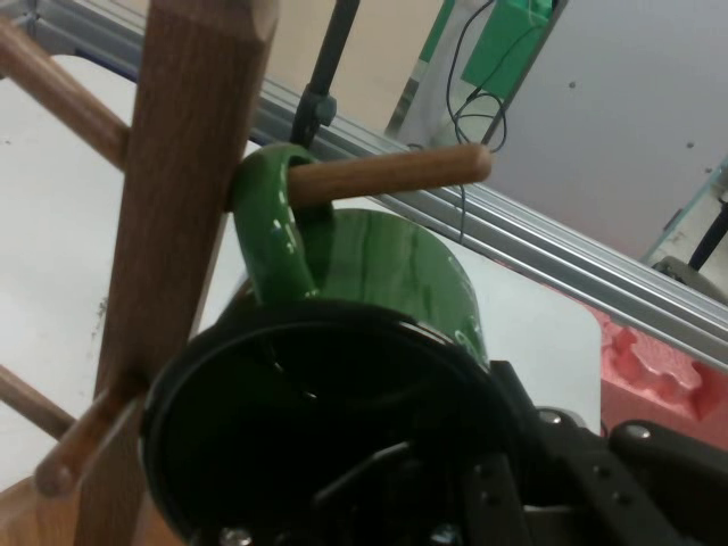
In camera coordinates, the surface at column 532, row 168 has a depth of 101.5 centimeters.
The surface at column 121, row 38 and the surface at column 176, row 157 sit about 78.6 centimeters from each other.
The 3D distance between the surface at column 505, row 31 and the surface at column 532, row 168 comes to 158.2 centimeters.
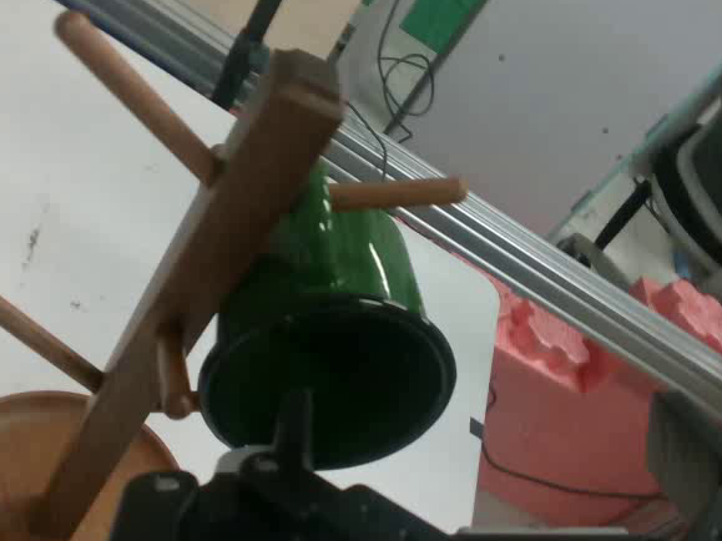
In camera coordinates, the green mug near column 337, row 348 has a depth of 31.8 centimeters.
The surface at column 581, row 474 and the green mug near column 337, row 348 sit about 117.2 centimeters from each other.
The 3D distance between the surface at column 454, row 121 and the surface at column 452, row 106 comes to 2.3 centimeters.
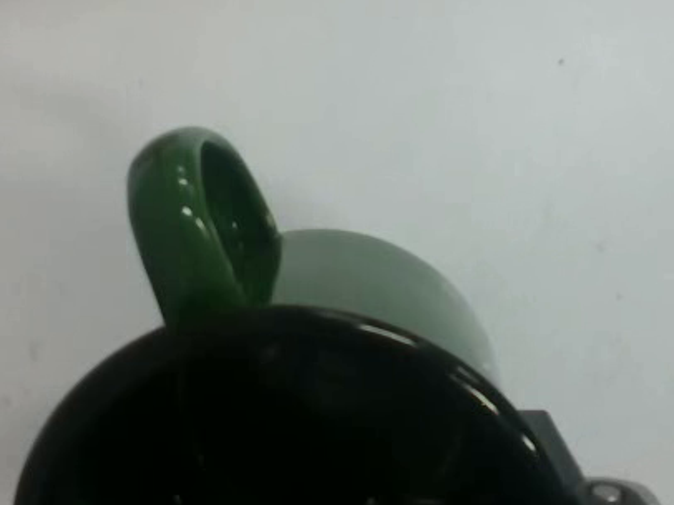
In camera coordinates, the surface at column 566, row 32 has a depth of 30.3 centimeters.
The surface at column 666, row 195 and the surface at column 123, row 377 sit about 19.9 centimeters from each other.
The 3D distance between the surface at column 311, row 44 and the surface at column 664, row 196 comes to 11.3 centimeters.
